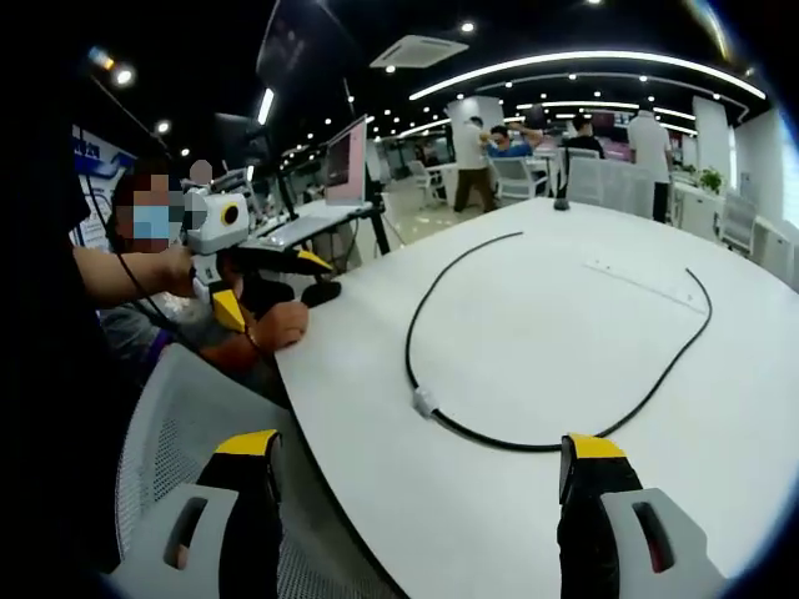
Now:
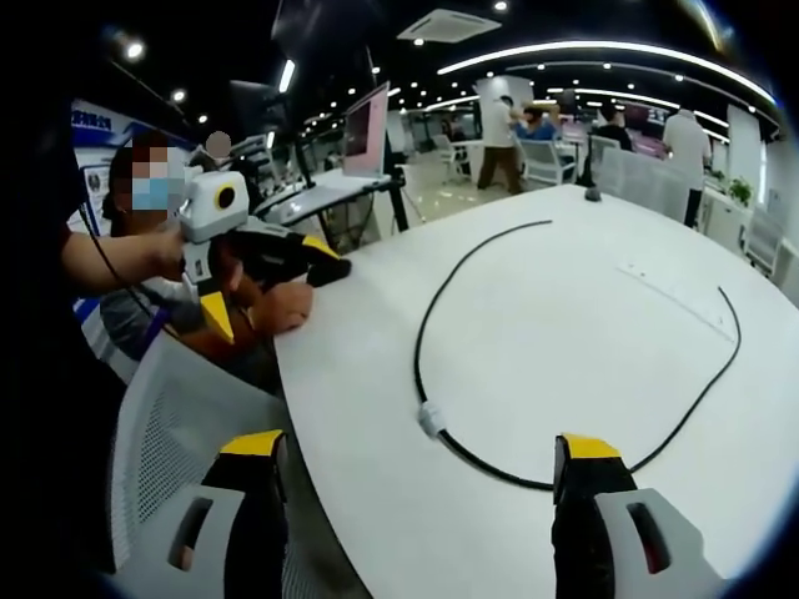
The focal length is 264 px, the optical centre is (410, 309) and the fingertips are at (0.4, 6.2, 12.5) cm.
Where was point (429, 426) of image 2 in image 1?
[423, 407]
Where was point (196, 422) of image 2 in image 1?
[209, 424]
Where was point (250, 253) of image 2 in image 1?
[248, 271]
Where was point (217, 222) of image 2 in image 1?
[223, 237]
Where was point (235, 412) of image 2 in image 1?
[244, 417]
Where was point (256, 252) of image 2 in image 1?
[255, 268]
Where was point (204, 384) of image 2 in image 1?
[215, 392]
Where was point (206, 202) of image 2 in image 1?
[214, 218]
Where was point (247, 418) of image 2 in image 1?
[256, 423]
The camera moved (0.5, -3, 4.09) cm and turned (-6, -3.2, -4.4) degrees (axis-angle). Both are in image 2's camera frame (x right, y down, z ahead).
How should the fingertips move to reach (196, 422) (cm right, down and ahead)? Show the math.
Same point in image 1: (209, 424)
Lens distortion: too large to triangulate
Depth: about 18.8 cm
Right of the camera: about -22.3 cm
Down from the camera: about 11.7 cm
Offset = (right, down, depth) - fingertips = (-22.3, 11.7, 18.8) - (0.4, 6.2, 12.5) = (-22.7, 5.5, 6.3) cm
Between the fingers? no
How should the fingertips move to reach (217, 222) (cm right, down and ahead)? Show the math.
Same point in image 1: (223, 237)
Lens distortion: too large to triangulate
Depth: about 20.2 cm
Right of the camera: about -19.3 cm
Down from the camera: about -8.8 cm
Offset = (right, down, depth) - fingertips = (-19.3, -8.8, 20.2) - (0.4, 6.2, 12.5) = (-19.7, -15.0, 7.7) cm
Between the fingers? no
